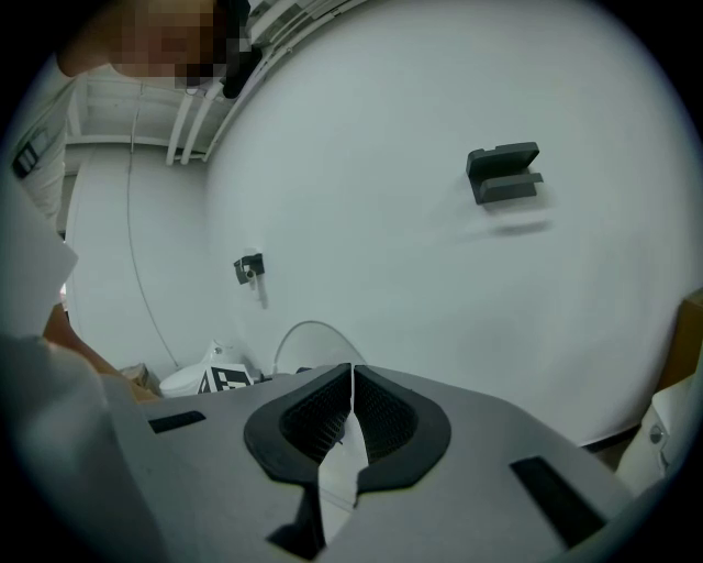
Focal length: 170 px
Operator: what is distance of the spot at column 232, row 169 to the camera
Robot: 0.949 m
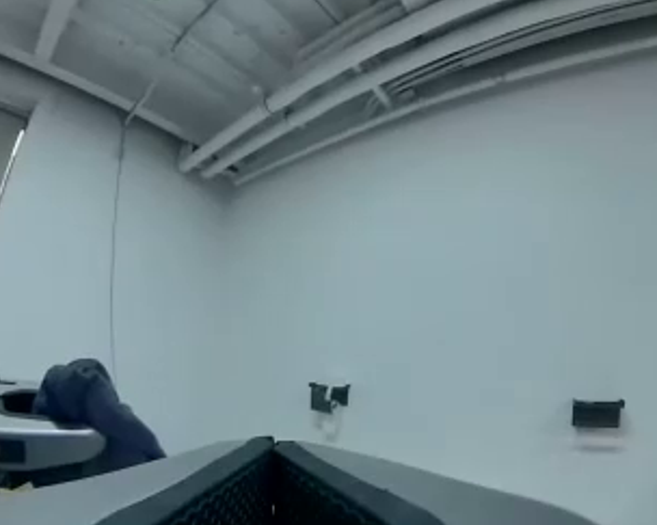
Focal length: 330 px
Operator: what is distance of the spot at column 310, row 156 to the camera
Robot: 2.110 m
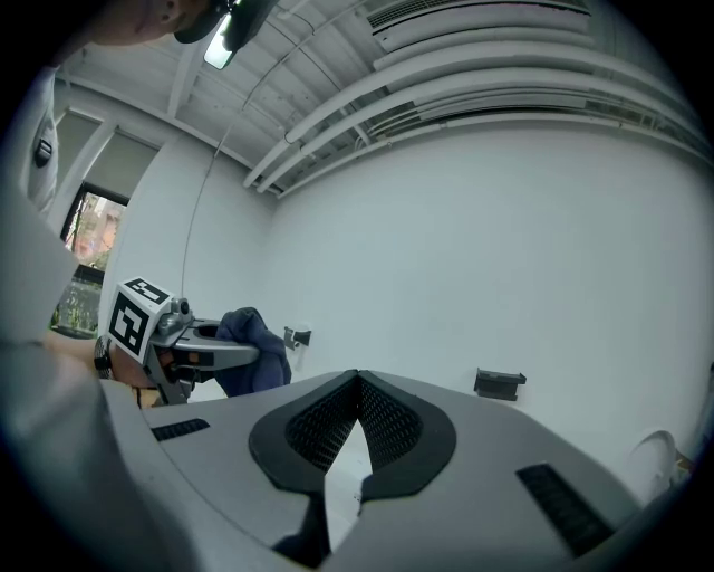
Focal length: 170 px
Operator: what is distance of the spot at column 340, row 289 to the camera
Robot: 1.005 m
